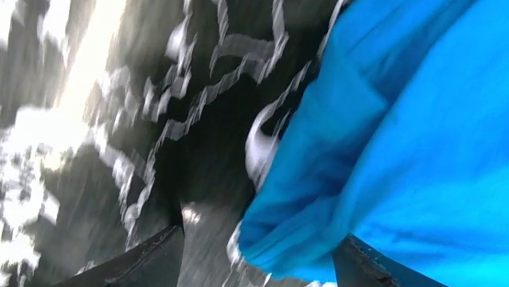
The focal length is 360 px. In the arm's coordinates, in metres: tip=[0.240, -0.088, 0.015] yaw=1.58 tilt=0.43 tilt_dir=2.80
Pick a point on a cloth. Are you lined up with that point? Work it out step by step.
Cloth: pixel (415, 151)
Spot straight below the gripper: (255, 238)
Error right in the image ≈ 0.058 m
Error up in the image ≈ 0.038 m
Image right, in the arm's axes = (cos(yaw), sin(yaw)) = (cos(1.58), sin(1.58)) = (-0.009, 1.000)
Image up, in the arm's axes = (-sin(yaw), cos(yaw)) = (-1.000, -0.009)
Move = error right * image right + error up * image up = 0.058 * (-0.009, 1.000) + 0.038 * (-1.000, -0.009) = (-0.039, 0.058) m
New position = tip + move = (0.240, -0.088) + (-0.039, 0.058) = (0.201, -0.030) m
Distance to move = sqrt((-0.039)^2 + 0.058^2) = 0.070 m
Lined up (within 0.02 m)? 0.070 >= 0.02, so no
